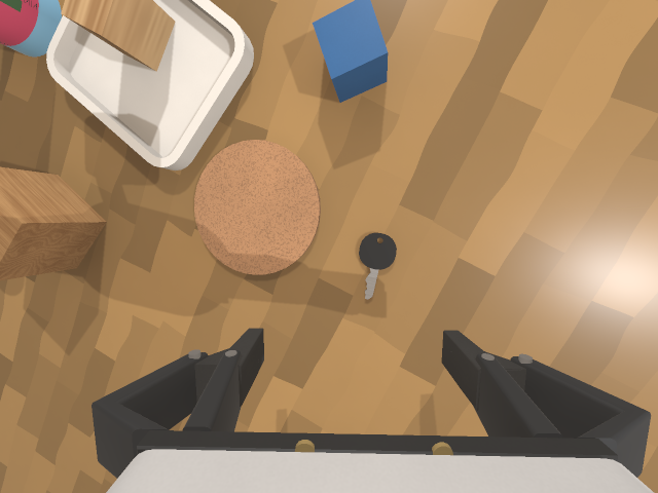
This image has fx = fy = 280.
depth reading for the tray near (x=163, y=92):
0.205 m
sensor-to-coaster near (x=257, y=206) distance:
0.199 m
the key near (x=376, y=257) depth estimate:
0.187 m
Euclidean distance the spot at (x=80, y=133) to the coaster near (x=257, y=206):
0.166 m
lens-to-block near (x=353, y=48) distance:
0.150 m
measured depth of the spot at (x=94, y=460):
0.259 m
